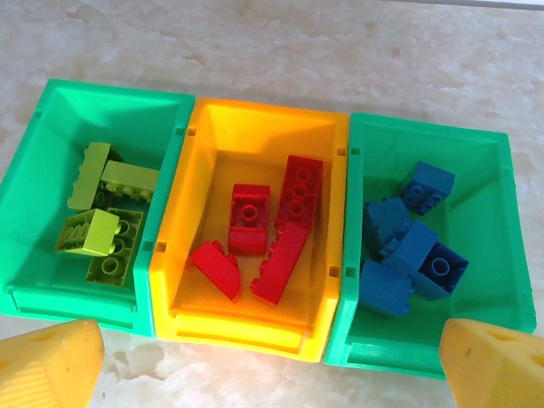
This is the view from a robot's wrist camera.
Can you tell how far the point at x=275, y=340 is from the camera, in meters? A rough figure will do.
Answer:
Its depth is about 0.24 meters.
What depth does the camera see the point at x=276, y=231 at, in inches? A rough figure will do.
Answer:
I'd say 12 inches.
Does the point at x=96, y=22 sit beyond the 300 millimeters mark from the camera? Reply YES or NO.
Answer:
YES
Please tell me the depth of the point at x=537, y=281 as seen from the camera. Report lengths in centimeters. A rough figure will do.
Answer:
30 centimeters from the camera.
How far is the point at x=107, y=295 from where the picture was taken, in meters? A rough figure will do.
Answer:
Roughly 0.26 meters.
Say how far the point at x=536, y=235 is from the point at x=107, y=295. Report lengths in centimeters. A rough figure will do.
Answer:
My estimate is 37 centimeters.
